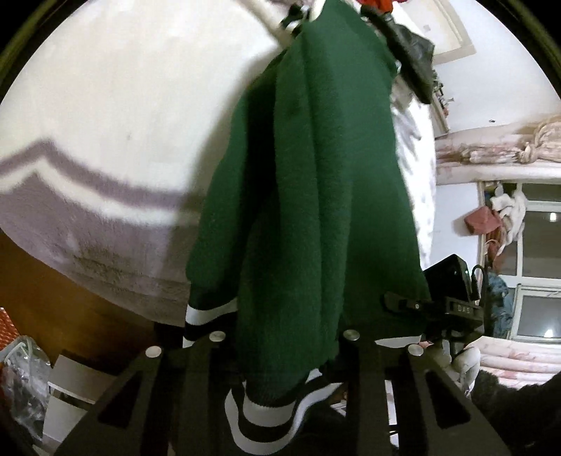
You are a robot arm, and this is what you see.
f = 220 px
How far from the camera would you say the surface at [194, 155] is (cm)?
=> 16.0 centimetres
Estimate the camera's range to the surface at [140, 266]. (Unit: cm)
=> 14.8 centimetres
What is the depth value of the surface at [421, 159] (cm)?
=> 55.4 centimetres
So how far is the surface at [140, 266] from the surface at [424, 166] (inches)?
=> 30.0 inches
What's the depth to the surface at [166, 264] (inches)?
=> 6.3 inches
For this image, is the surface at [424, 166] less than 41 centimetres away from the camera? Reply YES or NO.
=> NO
